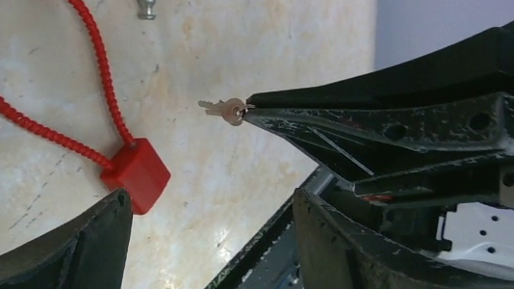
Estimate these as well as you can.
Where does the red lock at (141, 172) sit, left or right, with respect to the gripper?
left

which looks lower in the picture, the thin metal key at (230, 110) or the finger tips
the finger tips

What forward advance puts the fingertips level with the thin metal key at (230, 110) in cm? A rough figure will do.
8 cm

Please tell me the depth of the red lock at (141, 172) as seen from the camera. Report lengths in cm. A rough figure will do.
21 cm

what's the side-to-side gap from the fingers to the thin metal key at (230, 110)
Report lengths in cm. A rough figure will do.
1 cm right

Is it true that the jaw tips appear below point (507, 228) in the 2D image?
no

